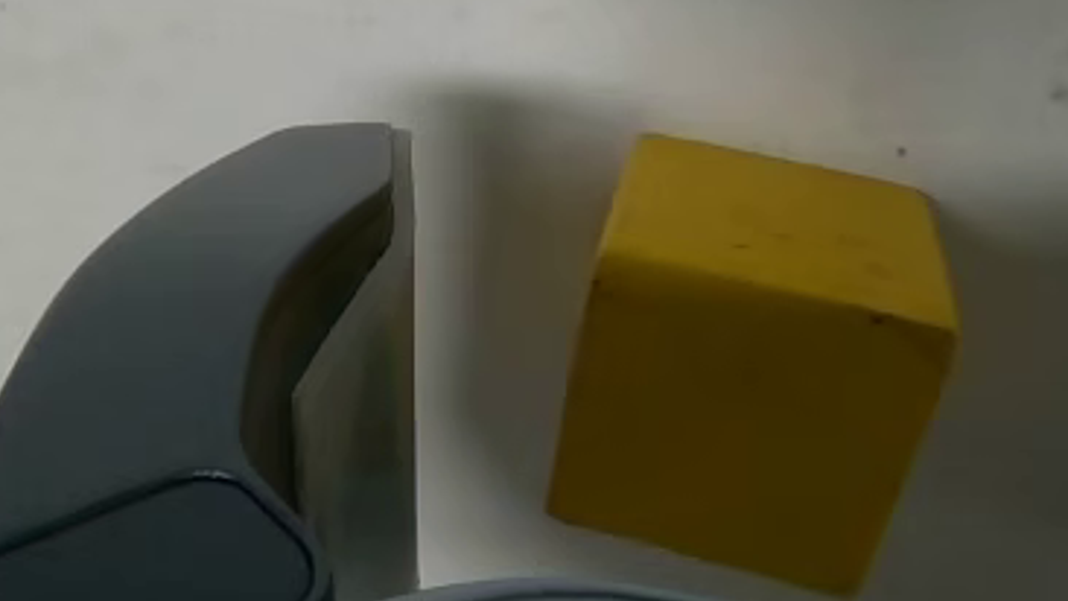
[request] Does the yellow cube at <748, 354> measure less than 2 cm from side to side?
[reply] nope
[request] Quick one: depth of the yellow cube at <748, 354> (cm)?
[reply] 12.2
